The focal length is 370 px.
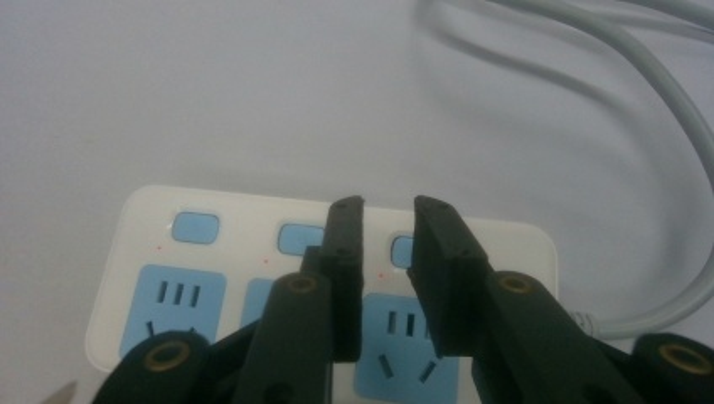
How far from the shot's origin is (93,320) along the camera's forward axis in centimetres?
13.2

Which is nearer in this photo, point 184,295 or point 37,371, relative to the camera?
point 184,295

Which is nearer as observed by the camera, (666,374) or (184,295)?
(666,374)

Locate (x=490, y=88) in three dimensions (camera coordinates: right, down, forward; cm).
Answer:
(6.6, -5.6, 18.0)

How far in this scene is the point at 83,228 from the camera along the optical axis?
17.3 centimetres

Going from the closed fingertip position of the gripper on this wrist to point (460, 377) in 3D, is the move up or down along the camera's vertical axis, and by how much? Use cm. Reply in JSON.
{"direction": "down", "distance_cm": 5.2}

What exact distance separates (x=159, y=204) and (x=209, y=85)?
0.077 m

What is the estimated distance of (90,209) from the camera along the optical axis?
0.175m

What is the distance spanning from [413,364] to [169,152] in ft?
0.487

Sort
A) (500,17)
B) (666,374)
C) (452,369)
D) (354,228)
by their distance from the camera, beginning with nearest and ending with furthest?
1. (666,374)
2. (354,228)
3. (452,369)
4. (500,17)

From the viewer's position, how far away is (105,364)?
0.128 m

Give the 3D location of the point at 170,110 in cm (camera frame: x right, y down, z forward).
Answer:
(-9.5, -4.7, 18.6)

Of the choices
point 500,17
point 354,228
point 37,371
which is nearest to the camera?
point 354,228

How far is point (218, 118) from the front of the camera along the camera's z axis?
0.602 ft

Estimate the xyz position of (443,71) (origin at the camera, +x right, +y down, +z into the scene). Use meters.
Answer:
(0.044, -0.065, 0.183)

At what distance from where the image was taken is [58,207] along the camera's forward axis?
0.176 metres

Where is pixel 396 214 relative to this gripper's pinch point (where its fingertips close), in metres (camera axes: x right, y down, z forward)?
(0.006, -0.002, 0.024)

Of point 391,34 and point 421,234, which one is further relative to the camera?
point 391,34

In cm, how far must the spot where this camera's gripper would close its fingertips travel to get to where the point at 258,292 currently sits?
5.4

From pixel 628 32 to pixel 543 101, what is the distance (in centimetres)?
6.1

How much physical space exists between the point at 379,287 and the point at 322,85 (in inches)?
4.26

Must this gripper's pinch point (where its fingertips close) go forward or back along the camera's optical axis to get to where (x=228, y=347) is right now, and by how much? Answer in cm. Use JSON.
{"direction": "back", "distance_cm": 4.8}

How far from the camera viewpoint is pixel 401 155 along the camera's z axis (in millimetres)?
173

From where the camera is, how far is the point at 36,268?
0.555 feet

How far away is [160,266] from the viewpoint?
0.444ft

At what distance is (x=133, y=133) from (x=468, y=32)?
0.179 m

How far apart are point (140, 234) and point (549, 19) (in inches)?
8.55
